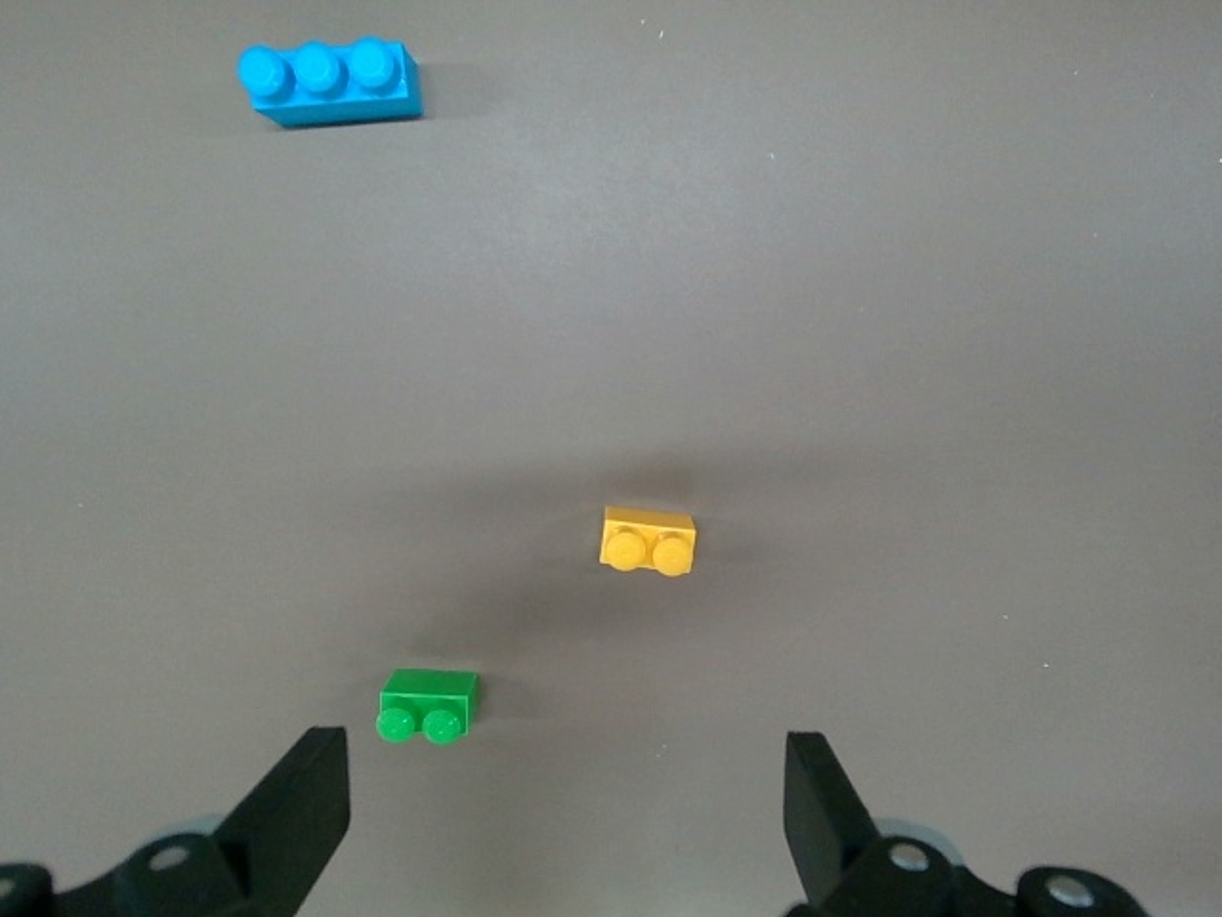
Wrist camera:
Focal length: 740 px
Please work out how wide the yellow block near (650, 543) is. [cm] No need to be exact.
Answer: 4 centimetres
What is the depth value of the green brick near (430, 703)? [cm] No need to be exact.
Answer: 52 centimetres
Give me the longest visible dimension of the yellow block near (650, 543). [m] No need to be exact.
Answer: 0.06 metres
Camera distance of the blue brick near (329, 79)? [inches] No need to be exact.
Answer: 17 inches
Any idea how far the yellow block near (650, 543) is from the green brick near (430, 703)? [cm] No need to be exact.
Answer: 19 centimetres
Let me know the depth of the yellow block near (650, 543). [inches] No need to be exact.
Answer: 20 inches
